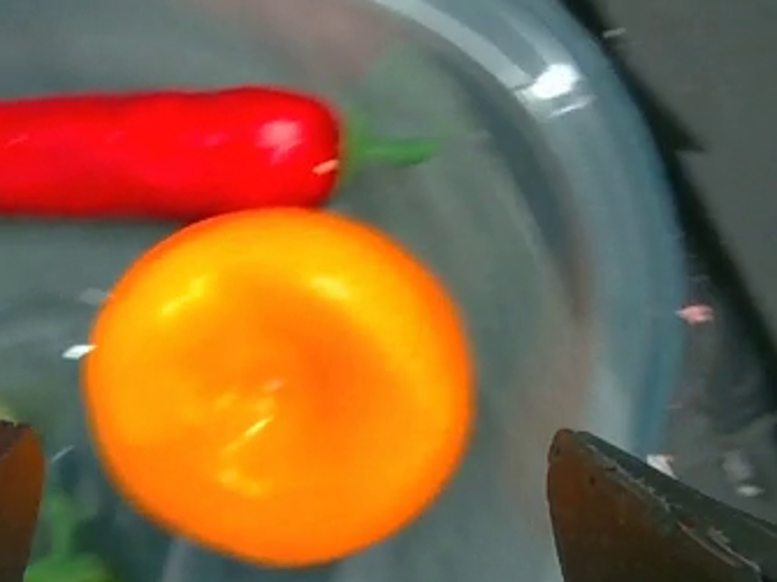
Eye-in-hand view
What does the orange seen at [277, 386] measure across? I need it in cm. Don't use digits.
Eight centimetres
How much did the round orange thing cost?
Can't tell from the photo.
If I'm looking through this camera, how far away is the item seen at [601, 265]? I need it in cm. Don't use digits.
Twenty-four centimetres
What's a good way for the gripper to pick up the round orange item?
Close the jaws gently around its sides so it isn't squashed or bruised.
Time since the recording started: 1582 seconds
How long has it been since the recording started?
1582 seconds.
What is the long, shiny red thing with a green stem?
A red chili pepper.
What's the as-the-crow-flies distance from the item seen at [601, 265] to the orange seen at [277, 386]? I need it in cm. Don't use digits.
Eleven centimetres
